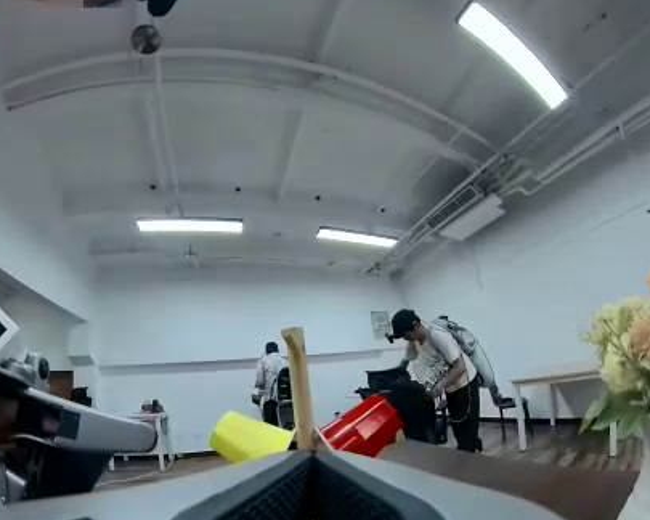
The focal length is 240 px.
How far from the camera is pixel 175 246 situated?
138.49 inches

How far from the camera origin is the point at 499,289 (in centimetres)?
301.4

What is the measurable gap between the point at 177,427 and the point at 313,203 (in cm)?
380.6

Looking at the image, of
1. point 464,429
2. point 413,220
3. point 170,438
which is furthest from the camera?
point 413,220

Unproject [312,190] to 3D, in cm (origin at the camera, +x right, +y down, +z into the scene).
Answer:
(-16.7, -93.7, 333.0)

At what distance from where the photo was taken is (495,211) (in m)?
2.95

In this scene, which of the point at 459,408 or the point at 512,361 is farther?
the point at 512,361

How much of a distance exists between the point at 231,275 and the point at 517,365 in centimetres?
445.6

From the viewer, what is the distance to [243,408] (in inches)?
119.15

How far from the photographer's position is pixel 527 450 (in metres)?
1.46

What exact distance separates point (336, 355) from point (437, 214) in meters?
2.72

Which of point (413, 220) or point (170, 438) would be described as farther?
point (413, 220)

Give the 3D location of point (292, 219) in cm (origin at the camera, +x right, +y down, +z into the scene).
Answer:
(-43.8, -57.2, 343.1)

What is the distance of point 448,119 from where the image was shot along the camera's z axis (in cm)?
242.9

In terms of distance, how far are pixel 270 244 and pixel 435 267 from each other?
290.9 centimetres

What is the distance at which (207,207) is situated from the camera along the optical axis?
302.0 cm

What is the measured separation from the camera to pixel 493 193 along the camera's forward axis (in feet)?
9.02

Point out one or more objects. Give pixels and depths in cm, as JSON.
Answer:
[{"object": "post", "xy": [297, 390], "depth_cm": 22.3}, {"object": "red cup", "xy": [361, 426], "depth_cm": 20.8}]
